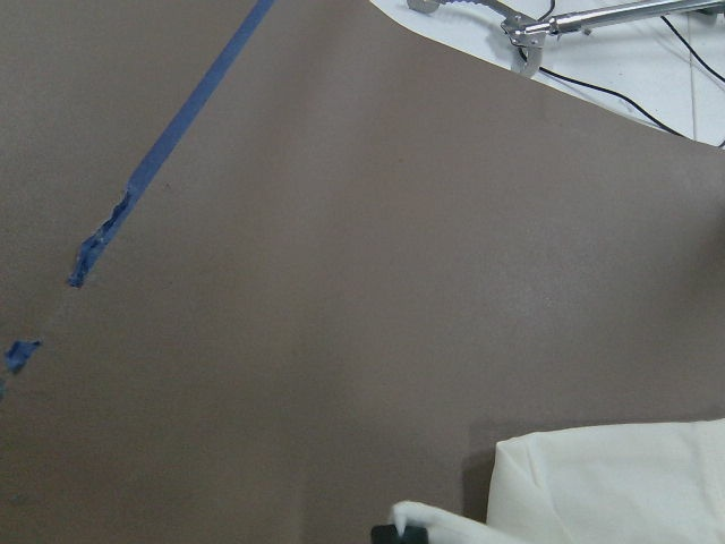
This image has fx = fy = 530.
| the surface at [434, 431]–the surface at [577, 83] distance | 457 mm. |
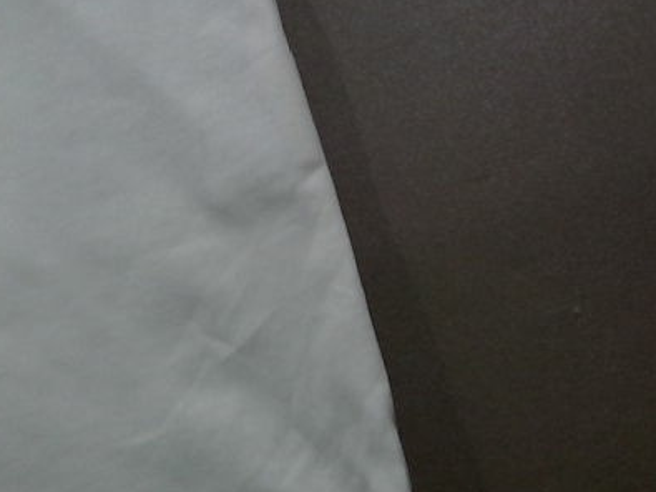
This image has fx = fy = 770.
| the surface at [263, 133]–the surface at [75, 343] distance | 73 mm. |
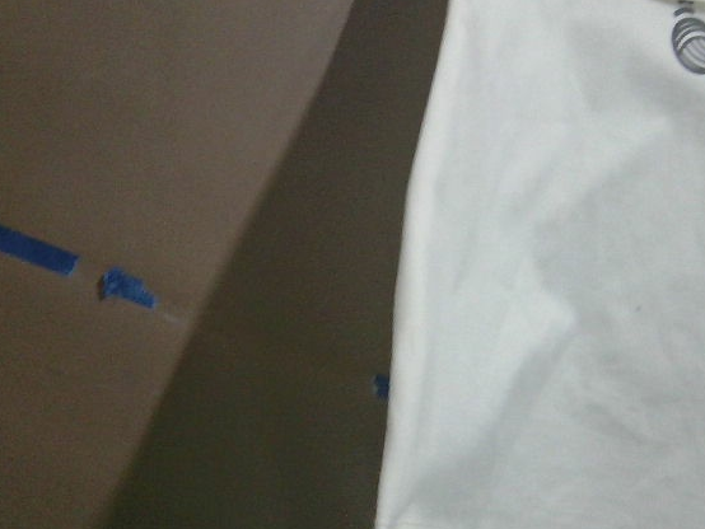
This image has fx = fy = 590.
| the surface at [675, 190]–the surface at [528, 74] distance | 96 mm. |
